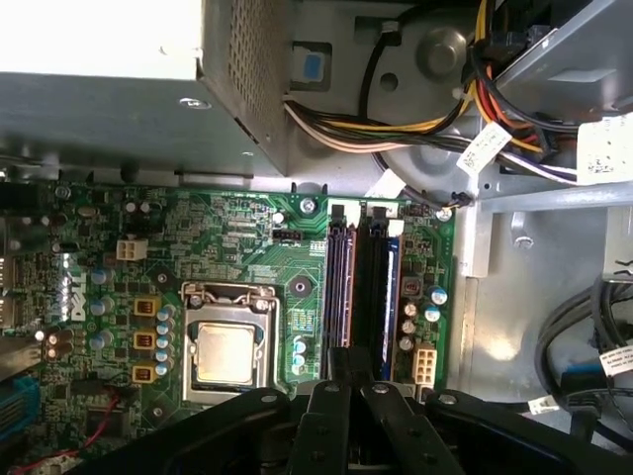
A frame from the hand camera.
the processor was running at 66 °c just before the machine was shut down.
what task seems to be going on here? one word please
disassembly
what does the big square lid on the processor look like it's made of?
it looks like it's made of shiny metal.
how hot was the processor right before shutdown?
it was at 66 °c.
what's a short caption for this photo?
gripper inside an open desktop computer
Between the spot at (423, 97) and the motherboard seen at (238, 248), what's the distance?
Around 13.0 centimetres.
